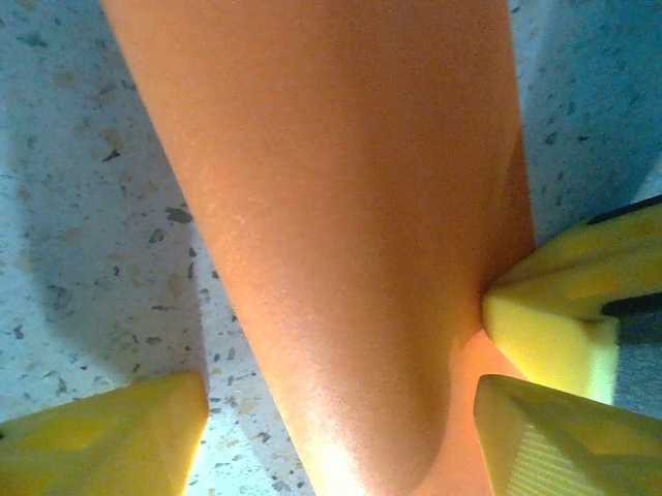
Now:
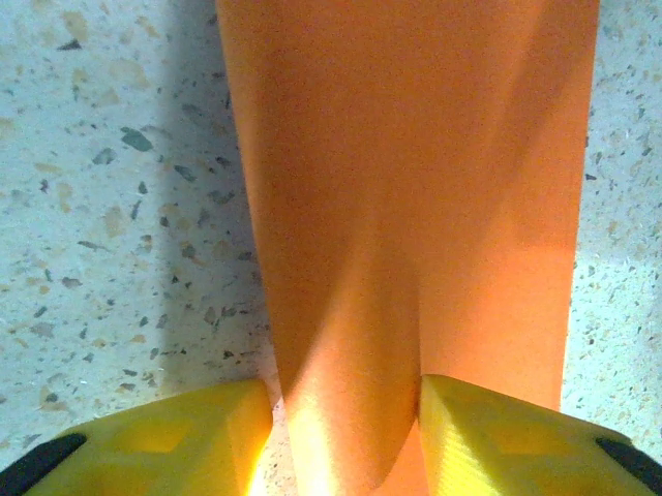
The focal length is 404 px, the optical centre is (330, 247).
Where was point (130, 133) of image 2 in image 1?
[173, 211]
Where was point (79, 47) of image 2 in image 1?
[118, 154]
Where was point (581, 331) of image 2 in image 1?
hidden
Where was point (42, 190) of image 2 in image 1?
[116, 274]
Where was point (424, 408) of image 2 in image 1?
moved
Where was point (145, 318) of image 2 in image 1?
[217, 354]
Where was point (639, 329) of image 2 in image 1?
hidden
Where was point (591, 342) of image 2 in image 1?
hidden
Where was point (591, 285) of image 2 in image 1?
hidden
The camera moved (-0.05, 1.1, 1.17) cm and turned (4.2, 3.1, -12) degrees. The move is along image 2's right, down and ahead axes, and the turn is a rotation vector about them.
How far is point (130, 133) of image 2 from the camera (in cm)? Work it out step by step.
Same point in image 1: (173, 211)
Lens distortion: small
With the camera's turn undone = (173, 211) rotated by (-4.2, -3.1, 12) degrees = (157, 205)
Shift in y = 205 − 133 = 72 px
Pixels from centre = 205 − 247 = -42 px
Depth = (focal length × move down − pixels from centre × move ahead) ÷ shift = (404 × 1.1 − (-42) × 1.17) ÷ 72 = (444.4 − (-49.14)) ÷ 72 = 493.54 ÷ 72 = 6.9 cm
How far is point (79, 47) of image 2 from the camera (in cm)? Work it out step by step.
Same point in image 1: (118, 154)
Lens distortion: small
With the camera's turn undone = (118, 154) rotated by (-4.2, -3.1, 12) degrees = (115, 138)
Shift in y = 138 − 47 = 91 px
Pixels from centre = 138 − 247 = -109 px
Depth = (focal length × move down − pixels from centre × move ahead) ÷ shift = (404 × 1.1 − (-109) × 1.17) ÷ 91 = (444.4 − (-127.53)) ÷ 91 = 571.93 ÷ 91 = 6.3 cm
